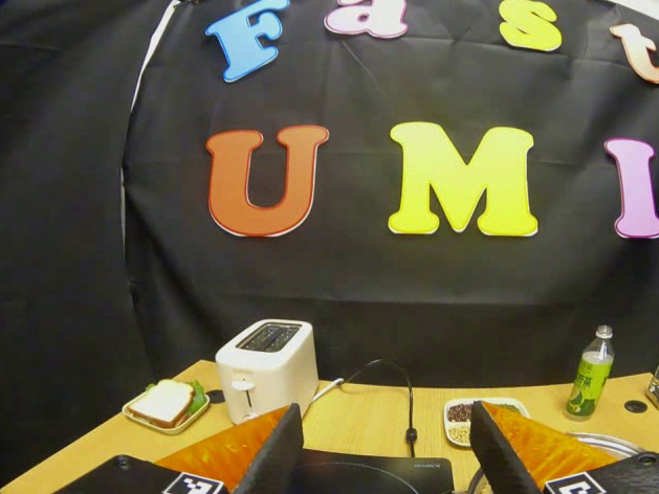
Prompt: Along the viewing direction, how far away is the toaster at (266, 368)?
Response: 0.463 m

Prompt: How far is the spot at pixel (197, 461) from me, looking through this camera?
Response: 0.086 m

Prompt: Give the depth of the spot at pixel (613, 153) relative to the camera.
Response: 0.575 m

